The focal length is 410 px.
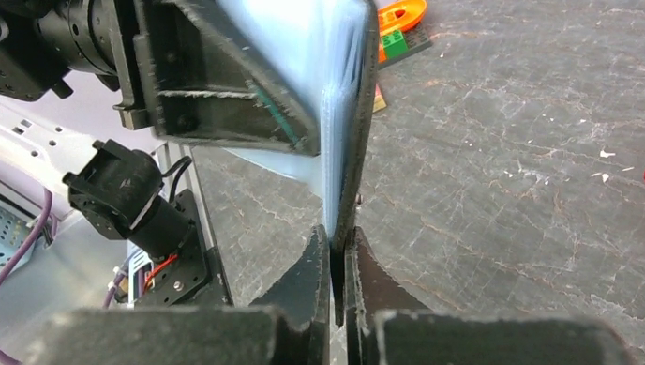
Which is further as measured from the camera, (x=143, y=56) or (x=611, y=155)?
(x=611, y=155)

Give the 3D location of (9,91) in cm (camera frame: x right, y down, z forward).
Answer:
(-21.0, -6.1, 28.3)

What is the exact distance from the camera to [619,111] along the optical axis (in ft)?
1.123

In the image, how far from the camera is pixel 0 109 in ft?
1.337

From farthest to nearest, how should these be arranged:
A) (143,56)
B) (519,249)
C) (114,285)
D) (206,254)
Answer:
(114,285)
(206,254)
(519,249)
(143,56)

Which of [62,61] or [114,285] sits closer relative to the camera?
[62,61]

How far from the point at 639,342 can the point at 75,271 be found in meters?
0.680

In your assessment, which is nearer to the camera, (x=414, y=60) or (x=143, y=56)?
(x=143, y=56)

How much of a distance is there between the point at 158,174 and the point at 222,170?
0.474ft

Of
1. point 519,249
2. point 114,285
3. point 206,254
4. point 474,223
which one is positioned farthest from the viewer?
point 114,285

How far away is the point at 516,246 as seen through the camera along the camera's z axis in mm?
308

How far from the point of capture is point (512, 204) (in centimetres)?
33.5

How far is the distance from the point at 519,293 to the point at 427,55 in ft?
1.199

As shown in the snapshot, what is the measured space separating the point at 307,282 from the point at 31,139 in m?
0.431

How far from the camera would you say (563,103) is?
37.8 cm

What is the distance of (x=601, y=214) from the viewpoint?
292mm

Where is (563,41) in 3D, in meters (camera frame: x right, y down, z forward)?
(0.269, -0.156, 0.436)

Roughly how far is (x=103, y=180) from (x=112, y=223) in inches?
1.82

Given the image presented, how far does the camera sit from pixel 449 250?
33.6 centimetres

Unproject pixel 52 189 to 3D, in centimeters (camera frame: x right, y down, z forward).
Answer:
(-27.5, 0.7, 42.5)

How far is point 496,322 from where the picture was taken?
0.033 m

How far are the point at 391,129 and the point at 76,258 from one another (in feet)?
1.721

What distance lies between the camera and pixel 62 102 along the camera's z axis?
683 millimetres
